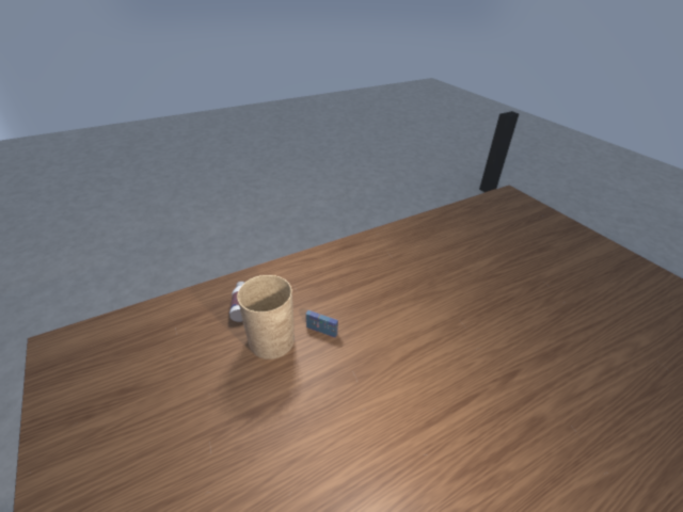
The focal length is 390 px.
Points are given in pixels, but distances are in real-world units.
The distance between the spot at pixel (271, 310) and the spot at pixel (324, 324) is 0.200 metres.
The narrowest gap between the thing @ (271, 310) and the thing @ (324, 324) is 0.038 metres.
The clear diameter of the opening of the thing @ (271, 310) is 0.125 metres.
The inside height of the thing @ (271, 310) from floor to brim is 0.174 metres.
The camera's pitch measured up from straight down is 51 degrees.
